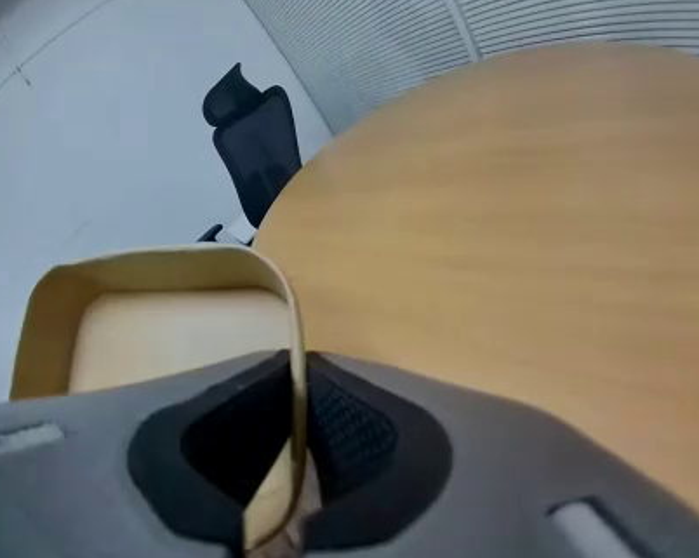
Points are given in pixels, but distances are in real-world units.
### how far between pixel (266, 126) and pixel (385, 79)
Approx. 681 mm.

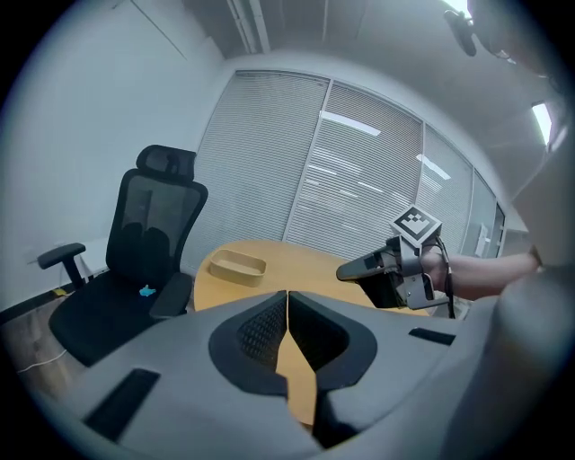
### how far between pixel (387, 121) and pixel (333, 233)
Approx. 1345 mm.

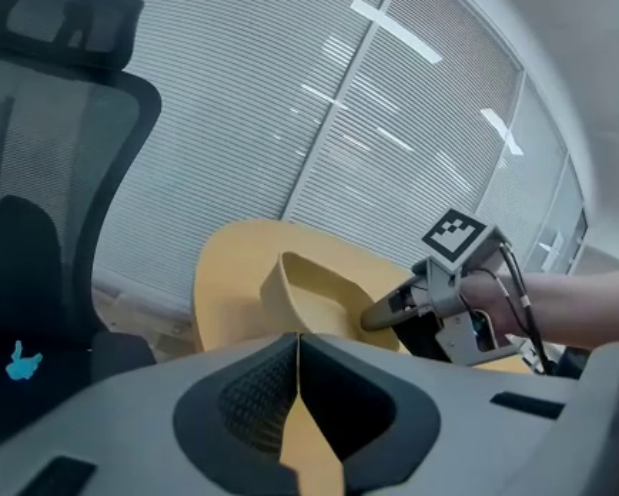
### how far between pixel (183, 302) and pixel (475, 134)
Approx. 2053 mm.

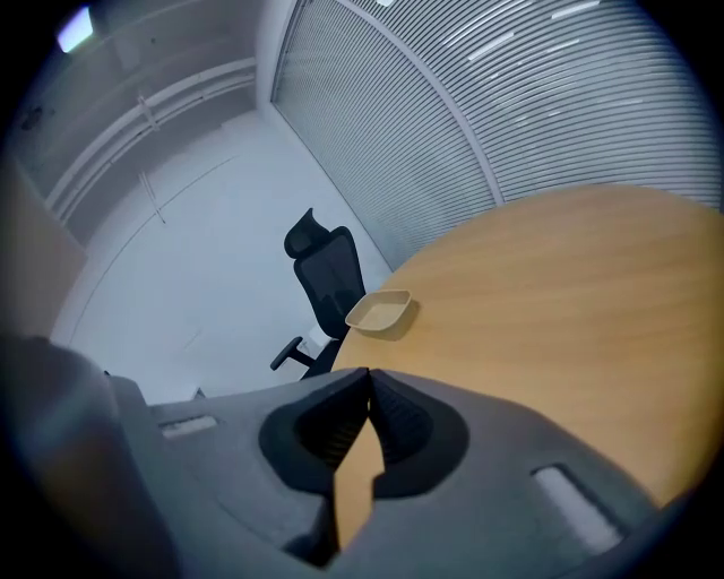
### how far between pixel (317, 307) and pixel (362, 228)
Approx. 936 mm.

